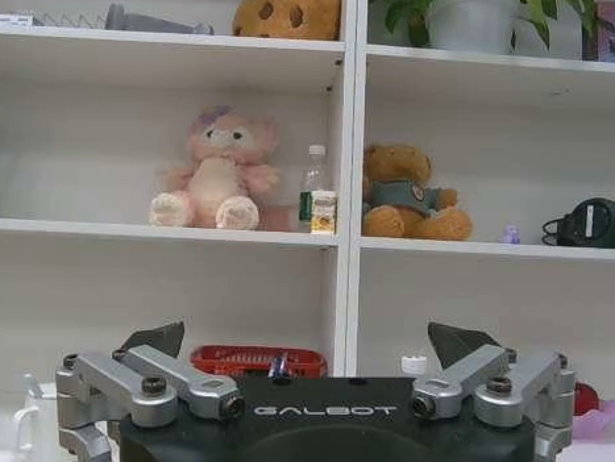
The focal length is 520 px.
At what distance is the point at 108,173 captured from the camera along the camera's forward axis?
108.6 centimetres

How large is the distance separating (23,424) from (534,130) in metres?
1.134

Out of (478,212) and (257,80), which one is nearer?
(257,80)

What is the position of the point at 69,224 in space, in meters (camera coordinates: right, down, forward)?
(-0.399, -0.011, 0.841)

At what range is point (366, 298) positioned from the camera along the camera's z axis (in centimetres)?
112.4

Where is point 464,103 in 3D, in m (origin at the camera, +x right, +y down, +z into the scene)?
(0.347, -0.285, 1.152)

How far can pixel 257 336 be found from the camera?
109.7 centimetres

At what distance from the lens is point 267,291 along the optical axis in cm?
110.4

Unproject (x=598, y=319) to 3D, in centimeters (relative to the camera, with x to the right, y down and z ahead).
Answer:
(63.9, 19.4, 116.5)

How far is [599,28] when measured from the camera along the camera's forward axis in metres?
1.026

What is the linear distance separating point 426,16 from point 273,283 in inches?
24.69

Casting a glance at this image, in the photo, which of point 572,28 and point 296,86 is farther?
point 572,28

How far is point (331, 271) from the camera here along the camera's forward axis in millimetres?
956

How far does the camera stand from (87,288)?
1068 millimetres

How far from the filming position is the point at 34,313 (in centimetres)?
105.5

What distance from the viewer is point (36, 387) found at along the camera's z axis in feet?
2.273

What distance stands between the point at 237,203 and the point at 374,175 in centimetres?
32.6

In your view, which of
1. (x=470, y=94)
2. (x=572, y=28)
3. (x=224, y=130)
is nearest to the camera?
(x=224, y=130)

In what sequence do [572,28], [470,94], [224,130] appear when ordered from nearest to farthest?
1. [224,130]
2. [470,94]
3. [572,28]

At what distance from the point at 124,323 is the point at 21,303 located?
0.220 m

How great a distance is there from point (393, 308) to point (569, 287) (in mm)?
397

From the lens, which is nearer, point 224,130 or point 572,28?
point 224,130

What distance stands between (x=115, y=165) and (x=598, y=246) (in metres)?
0.971
